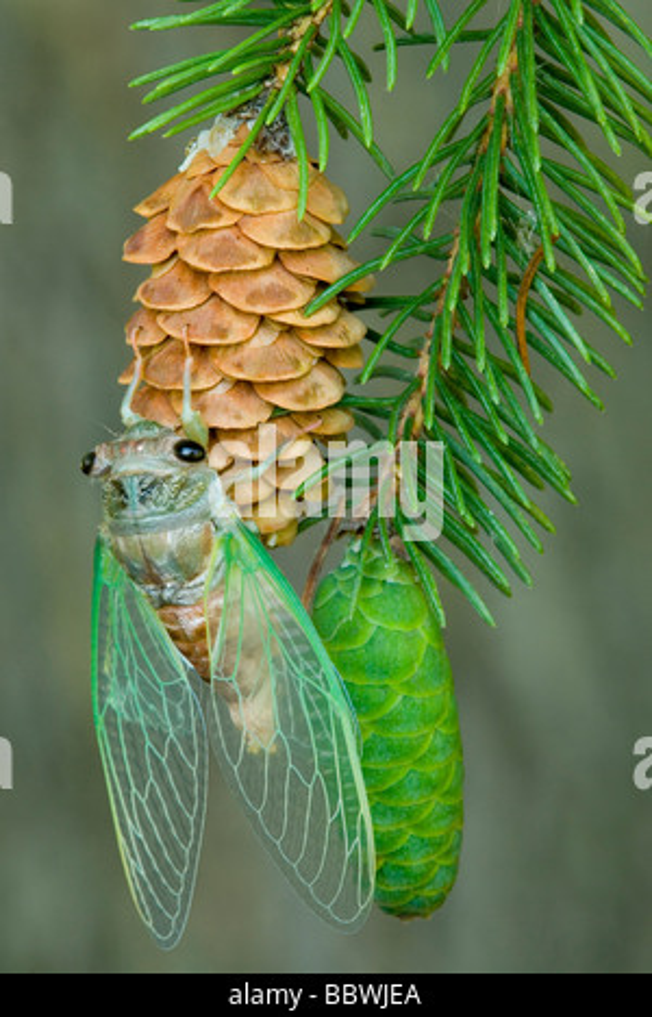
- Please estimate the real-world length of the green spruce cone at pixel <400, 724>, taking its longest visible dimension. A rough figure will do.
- About 4 cm.
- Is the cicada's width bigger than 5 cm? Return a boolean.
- false
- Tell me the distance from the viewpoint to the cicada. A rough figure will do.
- About 22 cm.
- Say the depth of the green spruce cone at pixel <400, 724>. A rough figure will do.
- Close to 21 cm.
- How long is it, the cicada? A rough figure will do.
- Maybe 6 cm.
